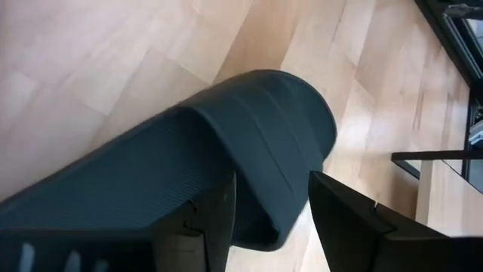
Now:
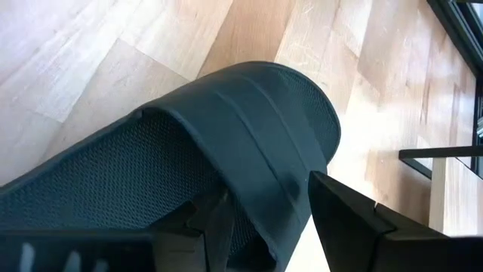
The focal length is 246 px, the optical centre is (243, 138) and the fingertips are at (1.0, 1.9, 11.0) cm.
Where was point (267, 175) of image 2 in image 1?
[273, 169]
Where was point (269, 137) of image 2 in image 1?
[275, 134]
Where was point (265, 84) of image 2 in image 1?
[273, 88]
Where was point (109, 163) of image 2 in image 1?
[145, 153]
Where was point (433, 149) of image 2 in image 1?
[424, 153]
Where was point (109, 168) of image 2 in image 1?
[144, 157]
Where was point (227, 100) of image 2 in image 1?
[242, 102]
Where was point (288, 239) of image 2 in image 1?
[288, 215]
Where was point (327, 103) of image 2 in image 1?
[325, 108]
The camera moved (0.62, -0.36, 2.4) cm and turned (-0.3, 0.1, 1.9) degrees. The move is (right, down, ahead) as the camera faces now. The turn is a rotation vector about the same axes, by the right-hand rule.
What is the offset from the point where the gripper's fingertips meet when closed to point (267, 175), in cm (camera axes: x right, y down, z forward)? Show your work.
Same point in image 1: (273, 169)
Lens distortion: small
Corrected for the turn = (273, 169) rotated by (0.3, -0.1, -1.9) degrees = (274, 167)
Disparity in y = 167 - 175 = -8 px, too small to triangulate
Depth by eye ≈ 11.0 cm
Right of the camera = (x - centre x) * depth / focal length = (267 - 243) * 11.0 / 246 = 1.1 cm
Down from the camera = (y - centre y) * depth / focal length = (175 - 138) * 11.0 / 246 = 1.7 cm
Offset = (right, down, depth) - fingertips = (1.1, 1.7, 11.0) - (1.0, 1.9, 11.0) = (0.1, -0.2, 0.0) cm
Is that point where the fingertips would close? yes
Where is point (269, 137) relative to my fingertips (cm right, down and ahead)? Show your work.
Same point in image 1: (275, 134)
Lens distortion: small
Corrected for the turn = (275, 134) rotated by (0.3, -0.1, -1.9) degrees = (274, 132)
Disparity in x = 274 - 269 = 5 px, too small to triangulate
Depth by eye ≈ 11.7 cm
Right of the camera = (x - centre x) * depth / focal length = (269 - 243) * 11.7 / 246 = 1.2 cm
Down from the camera = (y - centre y) * depth / focal length = (137 - 138) * 11.7 / 246 = 0.0 cm
Offset = (right, down, depth) - fingertips = (1.2, 0.0, 11.7) - (1.0, 1.9, 11.0) = (0.2, -1.9, 0.7) cm
Is that point where the fingertips would close? maybe
